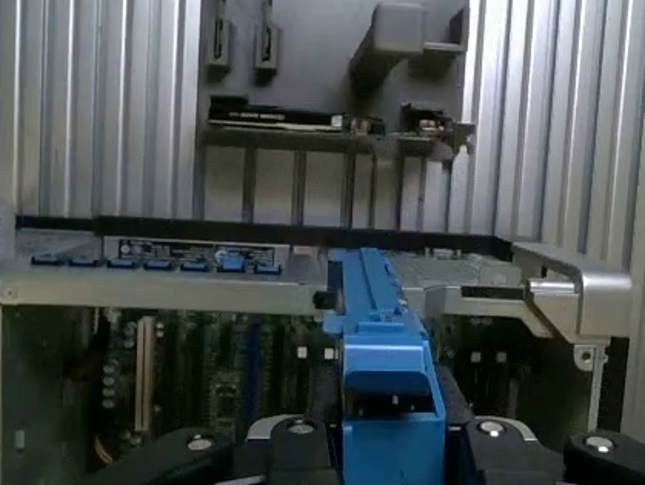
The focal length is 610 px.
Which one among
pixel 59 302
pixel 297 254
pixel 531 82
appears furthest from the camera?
pixel 531 82

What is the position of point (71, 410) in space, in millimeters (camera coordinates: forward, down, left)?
(433, 118, 177)

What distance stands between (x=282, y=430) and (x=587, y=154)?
0.46 meters

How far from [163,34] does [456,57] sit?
8.95 inches

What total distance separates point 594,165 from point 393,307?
401mm

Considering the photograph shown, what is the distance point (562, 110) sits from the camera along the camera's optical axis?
485 mm

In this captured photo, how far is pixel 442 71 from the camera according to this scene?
47.1cm

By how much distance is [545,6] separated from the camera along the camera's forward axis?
1.558 feet

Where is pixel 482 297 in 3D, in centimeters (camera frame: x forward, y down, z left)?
(34.8, 3.2, -9.2)

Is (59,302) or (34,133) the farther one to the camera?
(34,133)

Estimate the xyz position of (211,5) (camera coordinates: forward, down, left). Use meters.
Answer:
(0.448, -0.178, 0.083)

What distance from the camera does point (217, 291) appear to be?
321 millimetres

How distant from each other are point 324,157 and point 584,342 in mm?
240

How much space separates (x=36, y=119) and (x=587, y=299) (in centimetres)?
40.8

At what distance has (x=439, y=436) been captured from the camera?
0.390ft

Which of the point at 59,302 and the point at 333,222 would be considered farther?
the point at 333,222

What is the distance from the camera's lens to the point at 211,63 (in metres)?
0.44

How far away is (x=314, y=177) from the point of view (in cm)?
48.4

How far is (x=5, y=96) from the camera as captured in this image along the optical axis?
45.9 cm

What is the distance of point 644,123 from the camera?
0.49 m

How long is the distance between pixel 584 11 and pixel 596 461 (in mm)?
470

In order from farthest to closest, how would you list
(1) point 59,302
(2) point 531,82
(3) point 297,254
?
(2) point 531,82
(3) point 297,254
(1) point 59,302
